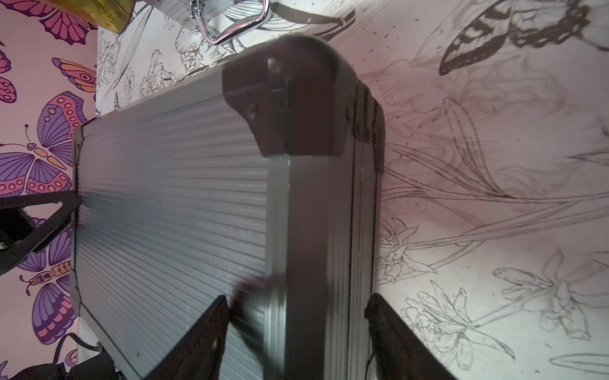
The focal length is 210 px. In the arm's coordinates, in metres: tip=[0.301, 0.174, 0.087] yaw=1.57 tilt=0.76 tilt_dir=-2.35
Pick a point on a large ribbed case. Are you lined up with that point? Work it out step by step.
Large ribbed case: at (227, 176)
Going straight down, the gripper lands at: (300, 308)
Error right in the picture ≈ -0.026 m
Error up in the picture ≈ 0.055 m
Picture right, in the arm's axes = (cos(yaw), sin(yaw)) = (cos(1.57), sin(1.57)) = (0.001, 1.000)
Picture up, in the arm's axes = (-sin(yaw), cos(yaw)) = (-1.000, 0.001)
Move = error right * picture right + error up * picture up = -0.026 * (0.001, 1.000) + 0.055 * (-1.000, 0.001) = (-0.055, -0.026) m
Target = tip + move = (0.301, 0.174) + (-0.055, -0.026) = (0.246, 0.148) m
Length of the move = sqrt((-0.055)^2 + (-0.026)^2) = 0.061 m
Lined up (within 0.02 m)? 0.061 >= 0.02, so no
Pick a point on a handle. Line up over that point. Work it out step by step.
Handle: at (252, 21)
Going straight down, the gripper lands at: (300, 308)
Error right in the picture ≈ -0.105 m
Error up in the picture ≈ 0.213 m
Picture right, in the arm's axes = (cos(yaw), sin(yaw)) = (cos(1.57), sin(1.57)) = (0.001, 1.000)
Picture up, in the arm's axes = (-sin(yaw), cos(yaw)) = (-1.000, 0.001)
Move = error right * picture right + error up * picture up = -0.105 * (0.001, 1.000) + 0.213 * (-1.000, 0.001) = (-0.213, -0.105) m
Target = tip + move = (0.301, 0.174) + (-0.213, -0.105) = (0.088, 0.069) m
Length of the move = sqrt((-0.213)^2 + (-0.105)^2) = 0.237 m
Lined up to begin with (within 0.02 m)? 0.237 >= 0.02, so no
